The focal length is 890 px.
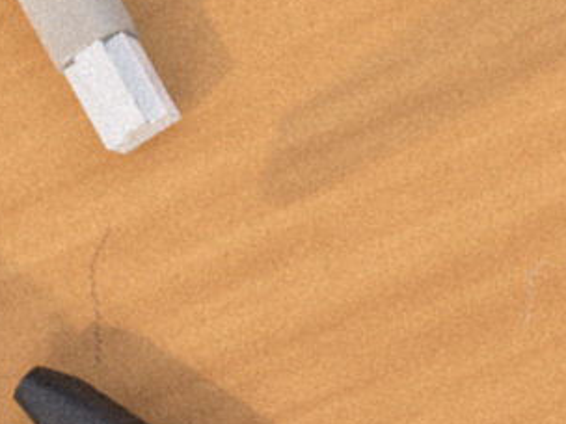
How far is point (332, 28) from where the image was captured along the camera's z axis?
14.8cm

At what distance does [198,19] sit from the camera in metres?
0.154

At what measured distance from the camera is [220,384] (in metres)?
0.151

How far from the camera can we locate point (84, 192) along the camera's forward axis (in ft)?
0.516

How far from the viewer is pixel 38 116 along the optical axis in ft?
0.524

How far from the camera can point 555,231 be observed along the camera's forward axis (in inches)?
5.47

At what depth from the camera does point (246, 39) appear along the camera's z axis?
152 millimetres

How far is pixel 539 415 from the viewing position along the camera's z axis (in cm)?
13.8

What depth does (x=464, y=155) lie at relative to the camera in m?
0.143
